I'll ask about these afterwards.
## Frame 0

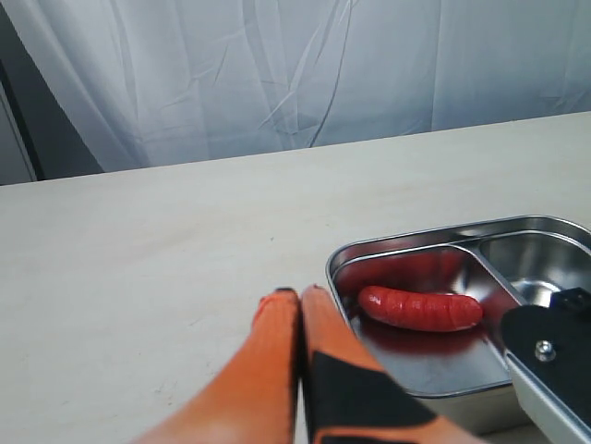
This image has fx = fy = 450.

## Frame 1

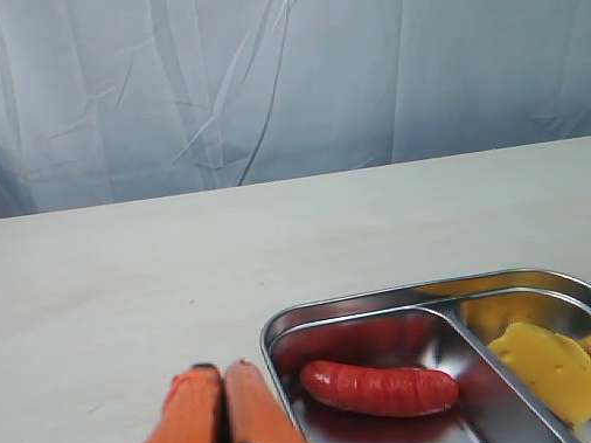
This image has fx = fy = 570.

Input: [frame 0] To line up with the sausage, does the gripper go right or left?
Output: Right.
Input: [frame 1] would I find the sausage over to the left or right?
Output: Right.
